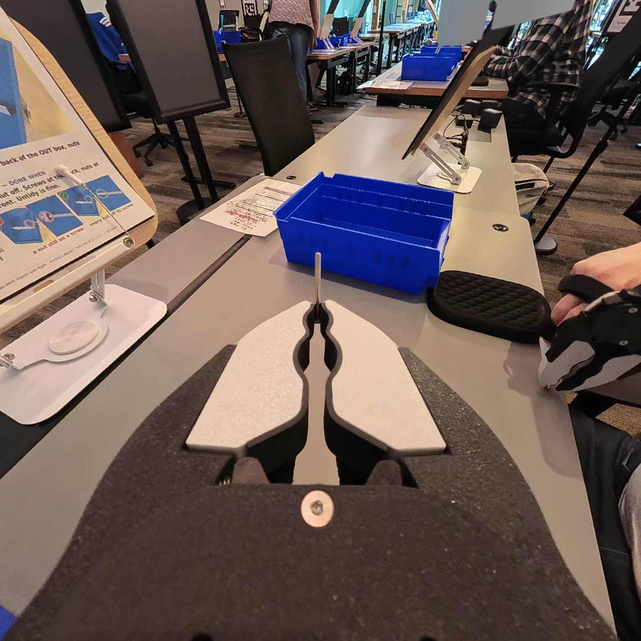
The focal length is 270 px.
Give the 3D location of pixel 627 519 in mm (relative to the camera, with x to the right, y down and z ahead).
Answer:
(378, 246, 331)

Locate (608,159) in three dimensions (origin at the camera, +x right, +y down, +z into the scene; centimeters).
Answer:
(298.3, -167.2, 278.6)

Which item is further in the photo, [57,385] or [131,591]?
[57,385]

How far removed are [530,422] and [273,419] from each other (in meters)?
0.38

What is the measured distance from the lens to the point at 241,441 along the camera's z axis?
0.211 ft

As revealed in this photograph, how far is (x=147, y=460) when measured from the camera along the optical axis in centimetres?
6.0

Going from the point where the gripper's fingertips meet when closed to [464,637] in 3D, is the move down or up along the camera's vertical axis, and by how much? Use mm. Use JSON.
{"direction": "down", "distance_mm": 51}

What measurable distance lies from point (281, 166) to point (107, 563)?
4.523 feet

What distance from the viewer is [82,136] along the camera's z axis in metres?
0.31

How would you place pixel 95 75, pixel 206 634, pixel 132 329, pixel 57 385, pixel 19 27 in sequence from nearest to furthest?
1. pixel 206 634
2. pixel 19 27
3. pixel 57 385
4. pixel 132 329
5. pixel 95 75

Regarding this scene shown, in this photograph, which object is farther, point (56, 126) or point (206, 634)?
point (56, 126)

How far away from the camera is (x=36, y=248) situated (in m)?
0.28

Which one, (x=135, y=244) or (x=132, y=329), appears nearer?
(x=135, y=244)

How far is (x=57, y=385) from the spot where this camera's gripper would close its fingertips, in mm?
416

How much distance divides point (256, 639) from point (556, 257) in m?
2.27

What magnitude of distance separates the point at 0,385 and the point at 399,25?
747.9 cm

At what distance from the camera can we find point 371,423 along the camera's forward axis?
0.229 ft

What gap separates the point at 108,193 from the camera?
329 mm

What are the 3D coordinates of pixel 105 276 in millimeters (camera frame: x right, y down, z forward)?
(-1308, -267, 1634)

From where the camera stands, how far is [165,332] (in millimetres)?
420

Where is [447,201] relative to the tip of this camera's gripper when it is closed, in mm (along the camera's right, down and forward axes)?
(252, -227, 386)

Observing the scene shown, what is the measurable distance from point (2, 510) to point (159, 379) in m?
0.18

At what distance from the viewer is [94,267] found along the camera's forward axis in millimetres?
307

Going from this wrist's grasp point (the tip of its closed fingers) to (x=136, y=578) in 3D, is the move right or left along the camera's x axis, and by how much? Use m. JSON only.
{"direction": "left", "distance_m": 0.027}

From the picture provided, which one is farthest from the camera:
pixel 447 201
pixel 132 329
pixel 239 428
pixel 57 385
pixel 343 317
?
pixel 447 201

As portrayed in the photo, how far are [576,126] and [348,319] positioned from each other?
2.33m

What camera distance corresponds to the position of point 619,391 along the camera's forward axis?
466 millimetres
